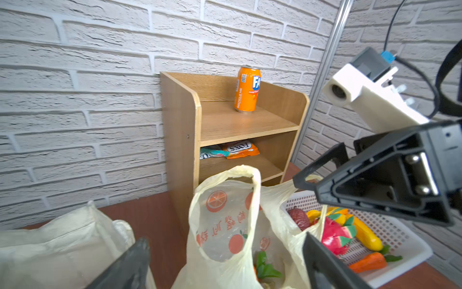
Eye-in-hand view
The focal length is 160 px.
The camera sees the orange packet at a depth of 58.5 centimetres.
The real width of the orange can is roughly 6.2 centimetres.
